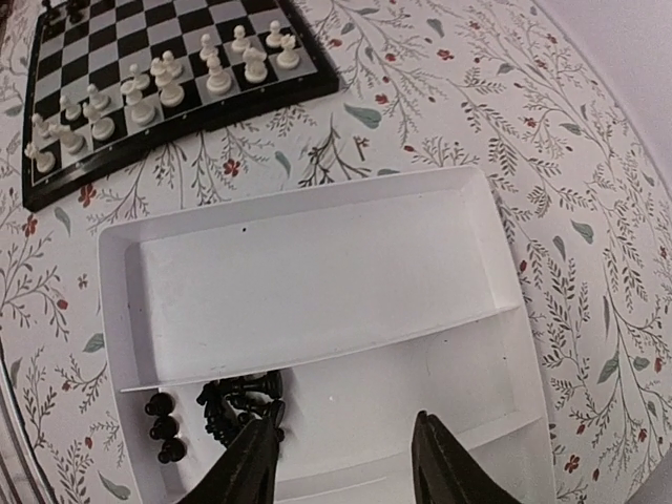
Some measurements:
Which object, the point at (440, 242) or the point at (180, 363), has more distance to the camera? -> The point at (440, 242)
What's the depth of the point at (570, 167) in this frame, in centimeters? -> Roughly 29.5cm
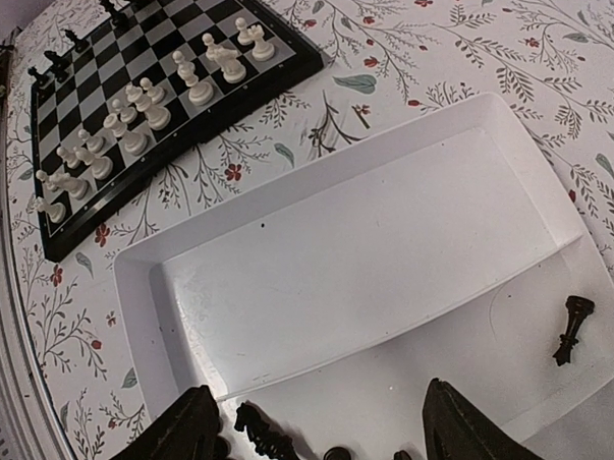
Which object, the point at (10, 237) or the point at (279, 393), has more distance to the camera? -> The point at (10, 237)
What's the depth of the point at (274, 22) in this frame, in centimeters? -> Roughly 26.2cm
